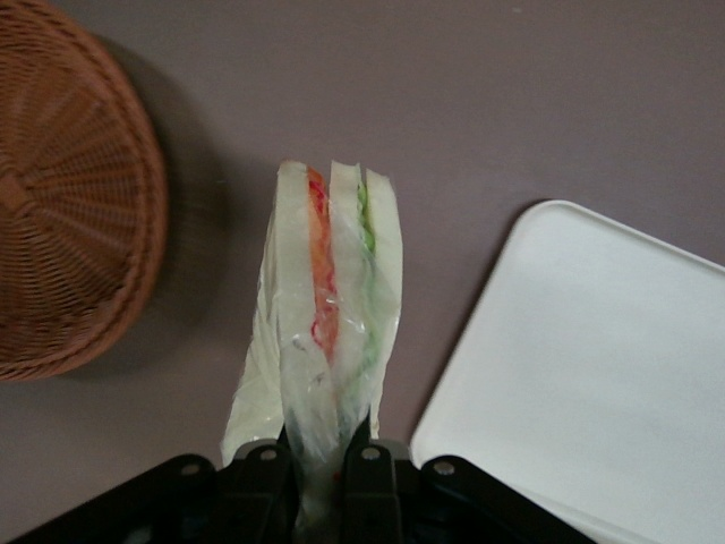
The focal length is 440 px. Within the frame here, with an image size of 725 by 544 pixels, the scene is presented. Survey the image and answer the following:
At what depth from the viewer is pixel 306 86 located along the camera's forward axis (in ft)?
1.124

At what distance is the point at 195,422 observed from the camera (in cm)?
40.7

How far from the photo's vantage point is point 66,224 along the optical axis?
1.180ft

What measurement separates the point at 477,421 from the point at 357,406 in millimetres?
283

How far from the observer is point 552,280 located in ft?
1.181

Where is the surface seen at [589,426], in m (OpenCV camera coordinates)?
(0.197, 0.131, 0.385)

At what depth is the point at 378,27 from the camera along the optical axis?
33.2 centimetres

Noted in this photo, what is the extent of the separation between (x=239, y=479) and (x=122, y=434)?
1.252ft

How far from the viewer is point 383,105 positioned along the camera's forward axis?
0.343m

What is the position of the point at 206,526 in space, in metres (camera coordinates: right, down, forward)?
(-0.030, 0.048, 0.084)

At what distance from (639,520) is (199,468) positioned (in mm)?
451

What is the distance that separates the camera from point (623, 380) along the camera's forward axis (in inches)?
14.77

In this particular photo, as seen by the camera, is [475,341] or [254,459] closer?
[254,459]

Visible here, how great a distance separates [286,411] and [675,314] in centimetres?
36.3

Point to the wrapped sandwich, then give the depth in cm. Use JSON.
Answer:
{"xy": [340, 272], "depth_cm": 15.4}

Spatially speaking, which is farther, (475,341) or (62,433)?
(62,433)

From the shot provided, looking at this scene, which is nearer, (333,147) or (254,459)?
(254,459)

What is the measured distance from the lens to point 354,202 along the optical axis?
175 mm
